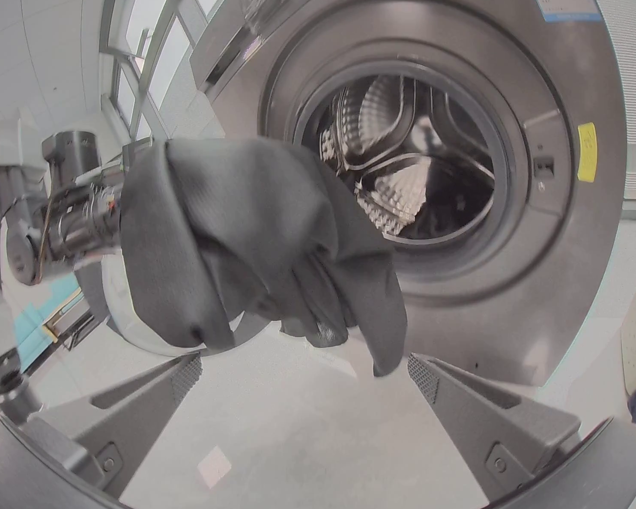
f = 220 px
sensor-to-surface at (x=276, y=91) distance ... 11.0 in
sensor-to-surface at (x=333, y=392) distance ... 21.0 in
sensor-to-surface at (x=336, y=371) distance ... 23.0 in
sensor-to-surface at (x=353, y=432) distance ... 16.8 in
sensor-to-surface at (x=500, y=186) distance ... 7.8 in
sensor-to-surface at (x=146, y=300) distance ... 3.5 in
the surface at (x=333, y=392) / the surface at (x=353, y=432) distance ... 4.8 in
